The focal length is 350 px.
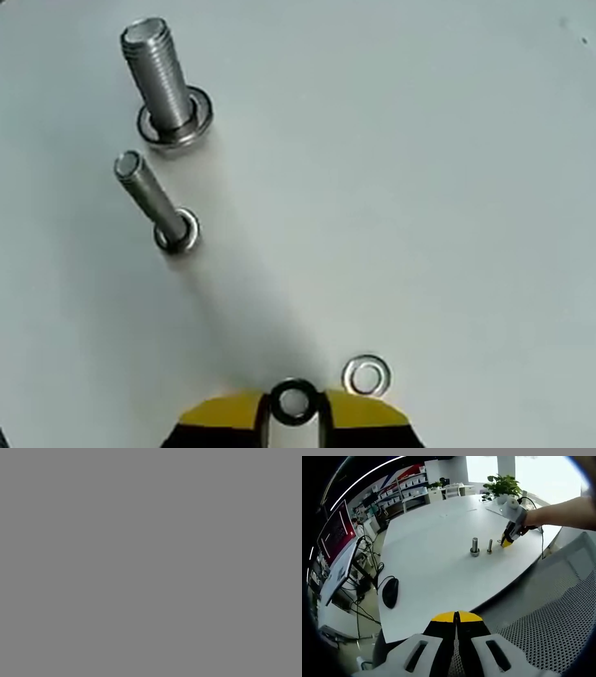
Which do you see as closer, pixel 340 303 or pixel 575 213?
pixel 340 303

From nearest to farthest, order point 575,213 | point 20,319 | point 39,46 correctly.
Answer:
1. point 20,319
2. point 575,213
3. point 39,46

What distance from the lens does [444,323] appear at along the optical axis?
138mm

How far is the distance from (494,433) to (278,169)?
16.3 cm

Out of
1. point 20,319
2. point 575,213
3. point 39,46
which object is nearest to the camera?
point 20,319

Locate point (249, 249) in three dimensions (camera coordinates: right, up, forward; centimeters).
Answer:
(-2.1, -1.1, 14.6)

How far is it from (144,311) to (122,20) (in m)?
0.225

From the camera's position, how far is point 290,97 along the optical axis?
0.590 ft

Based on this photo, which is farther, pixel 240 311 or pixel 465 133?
pixel 465 133

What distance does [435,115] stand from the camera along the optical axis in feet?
0.598

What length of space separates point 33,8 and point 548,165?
1.610 ft

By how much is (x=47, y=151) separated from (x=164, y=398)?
0.154 metres

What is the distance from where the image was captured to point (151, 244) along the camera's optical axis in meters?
0.144

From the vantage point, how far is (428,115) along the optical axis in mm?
182

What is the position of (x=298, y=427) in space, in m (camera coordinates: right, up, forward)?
(0.001, -0.080, 0.119)

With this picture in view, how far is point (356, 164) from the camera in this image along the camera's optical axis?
0.165 metres

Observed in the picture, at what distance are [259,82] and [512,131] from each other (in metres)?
0.159

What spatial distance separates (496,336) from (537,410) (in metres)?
0.050

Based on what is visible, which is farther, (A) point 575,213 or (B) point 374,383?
(A) point 575,213

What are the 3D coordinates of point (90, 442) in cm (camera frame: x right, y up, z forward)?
(-8.9, -9.4, 10.7)

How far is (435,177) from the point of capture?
0.166 meters

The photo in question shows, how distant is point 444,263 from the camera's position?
148mm

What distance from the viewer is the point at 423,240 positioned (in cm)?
15.2
